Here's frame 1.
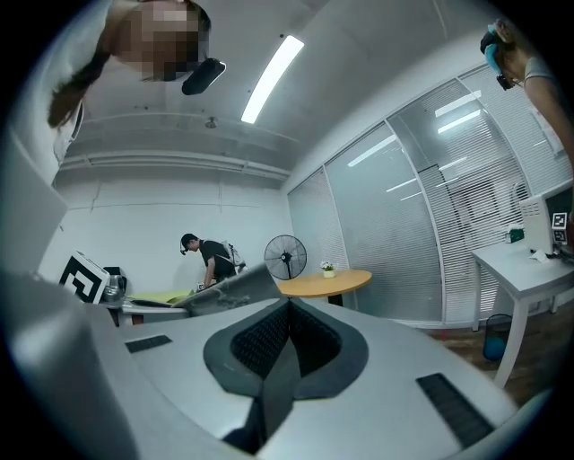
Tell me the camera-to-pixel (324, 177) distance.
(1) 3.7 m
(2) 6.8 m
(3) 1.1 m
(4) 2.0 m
4

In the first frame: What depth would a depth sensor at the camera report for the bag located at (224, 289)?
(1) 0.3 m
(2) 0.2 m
2

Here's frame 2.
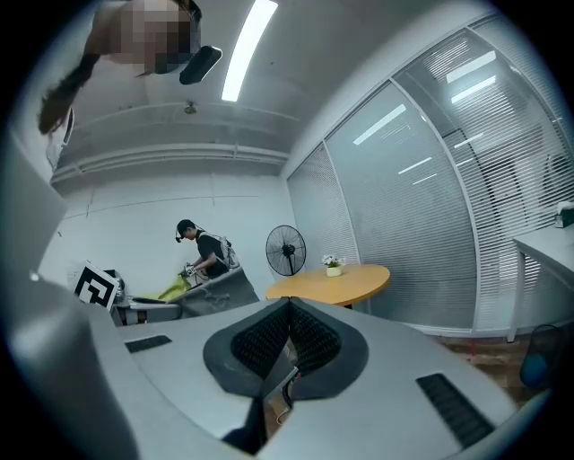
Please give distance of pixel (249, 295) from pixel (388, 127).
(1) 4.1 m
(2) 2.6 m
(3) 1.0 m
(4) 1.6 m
4

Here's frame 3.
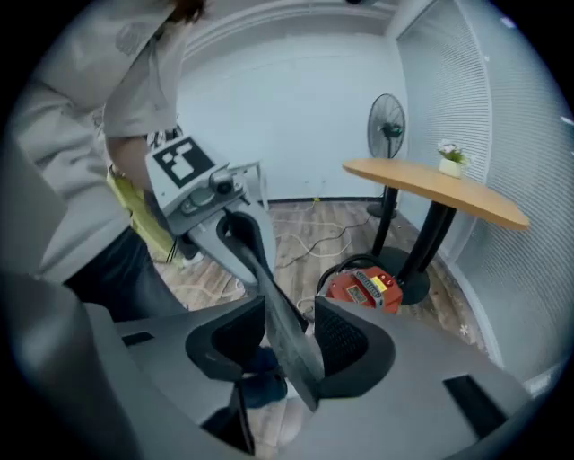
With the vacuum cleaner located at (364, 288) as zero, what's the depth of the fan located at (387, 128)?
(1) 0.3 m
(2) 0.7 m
2

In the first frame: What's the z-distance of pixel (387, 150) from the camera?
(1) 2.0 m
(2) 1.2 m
2

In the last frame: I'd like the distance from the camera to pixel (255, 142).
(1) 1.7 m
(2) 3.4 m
1

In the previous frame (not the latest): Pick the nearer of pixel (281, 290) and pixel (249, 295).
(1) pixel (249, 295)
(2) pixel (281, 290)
1

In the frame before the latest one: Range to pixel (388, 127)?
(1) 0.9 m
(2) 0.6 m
1

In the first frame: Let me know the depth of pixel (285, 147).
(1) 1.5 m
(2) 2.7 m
2

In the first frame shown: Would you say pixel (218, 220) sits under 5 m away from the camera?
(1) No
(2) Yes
2

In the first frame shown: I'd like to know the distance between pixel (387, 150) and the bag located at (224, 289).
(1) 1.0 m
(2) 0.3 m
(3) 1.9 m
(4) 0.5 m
3

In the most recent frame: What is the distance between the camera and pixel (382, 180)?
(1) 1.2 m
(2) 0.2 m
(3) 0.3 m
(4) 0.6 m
3

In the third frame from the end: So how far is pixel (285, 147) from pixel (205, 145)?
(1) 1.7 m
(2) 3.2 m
1

